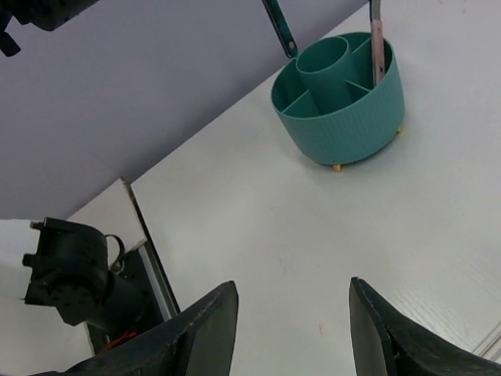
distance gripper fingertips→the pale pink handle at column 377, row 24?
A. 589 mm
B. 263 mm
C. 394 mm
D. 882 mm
C. 394 mm
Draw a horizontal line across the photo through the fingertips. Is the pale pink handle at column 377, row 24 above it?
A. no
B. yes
B. yes
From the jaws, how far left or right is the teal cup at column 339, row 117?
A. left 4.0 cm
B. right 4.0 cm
B. right 4.0 cm
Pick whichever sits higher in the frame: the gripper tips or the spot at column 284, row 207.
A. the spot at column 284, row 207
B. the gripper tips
A. the spot at column 284, row 207
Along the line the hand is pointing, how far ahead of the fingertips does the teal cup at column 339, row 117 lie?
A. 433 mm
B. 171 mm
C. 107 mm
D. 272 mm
D. 272 mm
